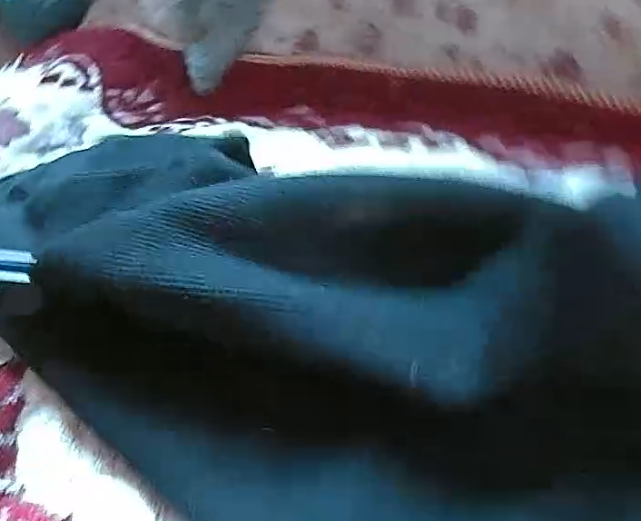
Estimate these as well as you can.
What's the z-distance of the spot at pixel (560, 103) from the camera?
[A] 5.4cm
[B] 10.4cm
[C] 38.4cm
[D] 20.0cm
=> [C]
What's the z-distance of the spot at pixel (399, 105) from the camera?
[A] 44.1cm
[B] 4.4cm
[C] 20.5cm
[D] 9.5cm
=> [A]
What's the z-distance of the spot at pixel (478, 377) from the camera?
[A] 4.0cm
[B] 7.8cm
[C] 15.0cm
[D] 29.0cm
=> [C]
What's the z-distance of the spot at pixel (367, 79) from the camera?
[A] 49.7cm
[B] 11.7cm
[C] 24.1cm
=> [A]
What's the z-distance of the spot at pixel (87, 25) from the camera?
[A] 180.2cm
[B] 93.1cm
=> [B]
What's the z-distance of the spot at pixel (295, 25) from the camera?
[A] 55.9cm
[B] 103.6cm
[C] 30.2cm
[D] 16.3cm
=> [A]
